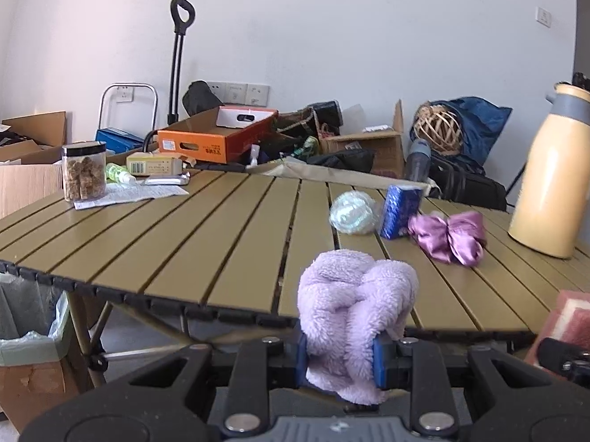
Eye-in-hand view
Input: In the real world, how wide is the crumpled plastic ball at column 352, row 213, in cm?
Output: 6.8 centimetres
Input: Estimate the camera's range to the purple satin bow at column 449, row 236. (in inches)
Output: 16.4 inches
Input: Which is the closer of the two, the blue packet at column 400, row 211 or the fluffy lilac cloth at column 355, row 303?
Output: the fluffy lilac cloth
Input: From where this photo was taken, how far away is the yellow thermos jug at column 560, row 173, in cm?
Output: 46.7 centimetres
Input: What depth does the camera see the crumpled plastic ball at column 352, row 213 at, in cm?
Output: 43.5 centimetres
